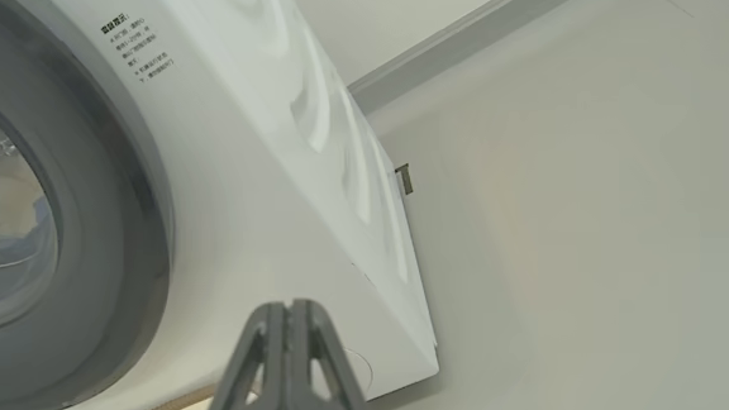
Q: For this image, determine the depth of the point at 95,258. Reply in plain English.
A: About 476 mm from the camera.
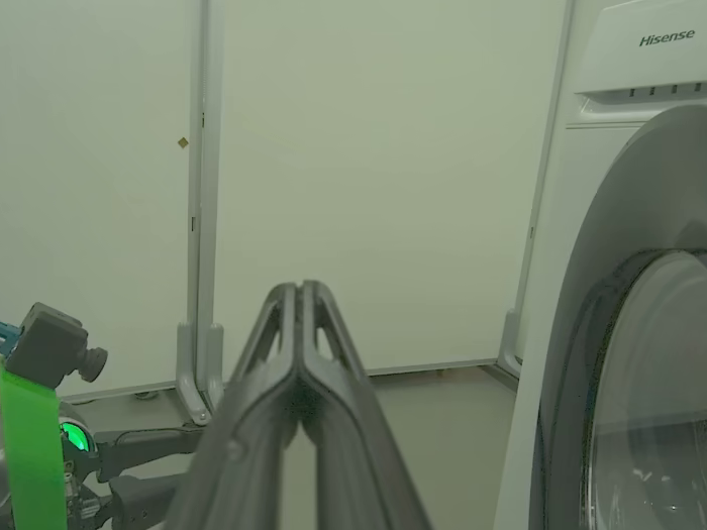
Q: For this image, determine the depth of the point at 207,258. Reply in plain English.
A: About 1210 mm from the camera.
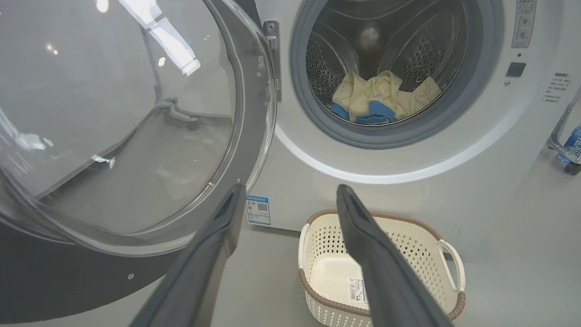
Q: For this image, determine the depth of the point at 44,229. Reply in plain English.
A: About 195 mm from the camera.
